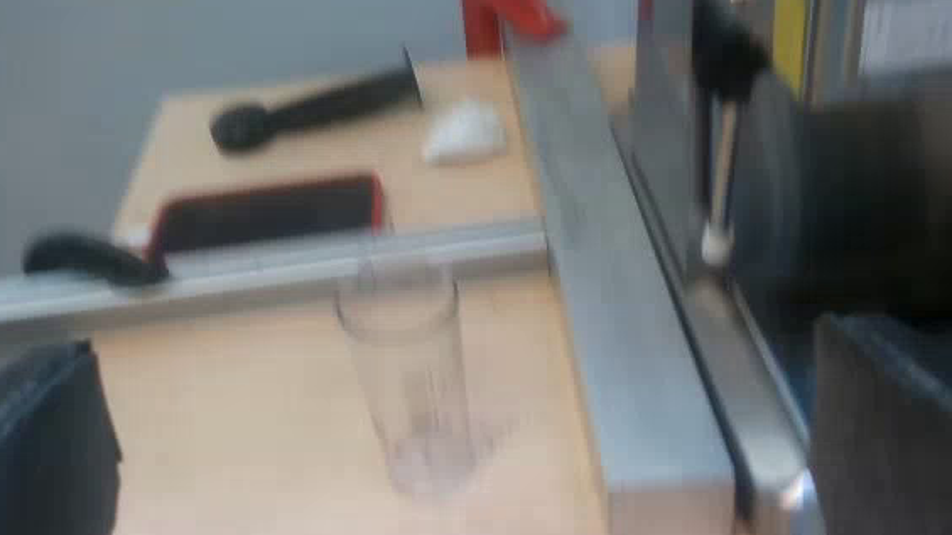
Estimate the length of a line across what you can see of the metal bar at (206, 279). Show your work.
Real size ≈ 3.5 cm
Endpoints: (203, 254), (210, 311)
Size in pixels = √((210 − 203)² + (311 − 254)²) = 57 px
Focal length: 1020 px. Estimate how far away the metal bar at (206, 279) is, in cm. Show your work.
Distance = focal length × real size / size in pixels = 1020 × 3.5 / 57 = 62.6 cm
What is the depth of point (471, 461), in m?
0.483
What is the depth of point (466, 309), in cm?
57.7
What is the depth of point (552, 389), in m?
0.521
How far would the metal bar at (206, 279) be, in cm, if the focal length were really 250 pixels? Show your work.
Distance = focal length × real size / size in pixels = 250 × 3.5 / 57 = 15.4 cm
